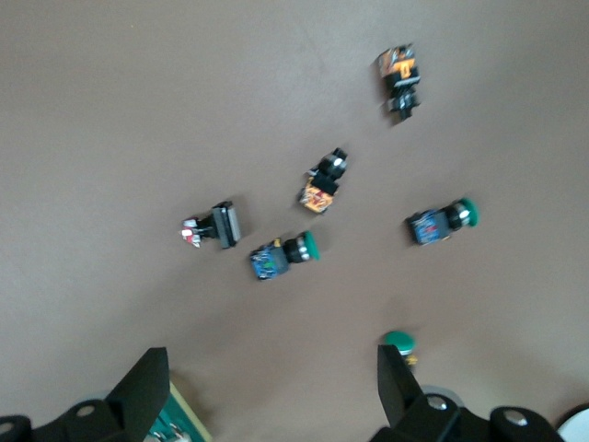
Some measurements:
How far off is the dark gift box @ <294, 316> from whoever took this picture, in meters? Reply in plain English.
I don't see a dark gift box.
